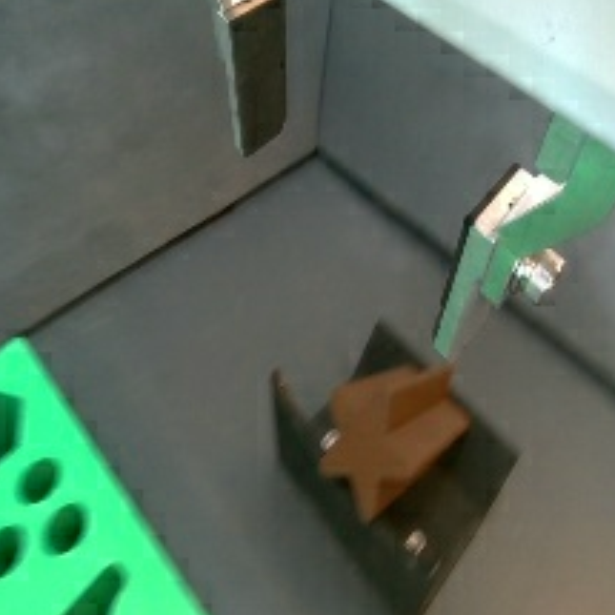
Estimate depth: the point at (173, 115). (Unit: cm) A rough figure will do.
44 cm.

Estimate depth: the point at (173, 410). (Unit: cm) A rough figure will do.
34 cm.

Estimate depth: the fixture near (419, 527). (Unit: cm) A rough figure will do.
28 cm.

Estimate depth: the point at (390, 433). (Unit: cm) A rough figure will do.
22 cm.

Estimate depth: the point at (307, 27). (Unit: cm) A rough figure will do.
52 cm.

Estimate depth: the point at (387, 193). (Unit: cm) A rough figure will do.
46 cm.

